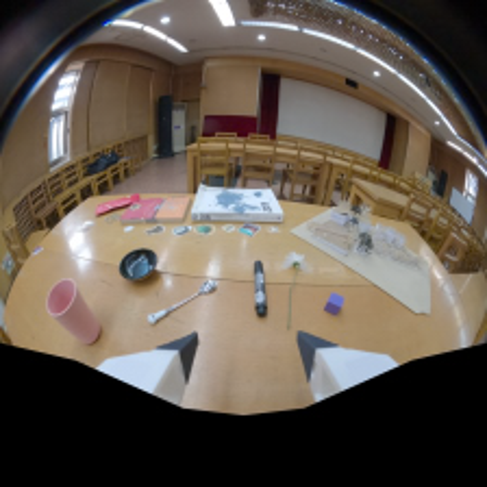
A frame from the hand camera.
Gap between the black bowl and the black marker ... 20.5 centimetres
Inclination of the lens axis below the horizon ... 36 deg
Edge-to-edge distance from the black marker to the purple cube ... 11.4 centimetres
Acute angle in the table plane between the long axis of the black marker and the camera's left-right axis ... 89 deg
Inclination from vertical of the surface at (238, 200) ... 89 deg
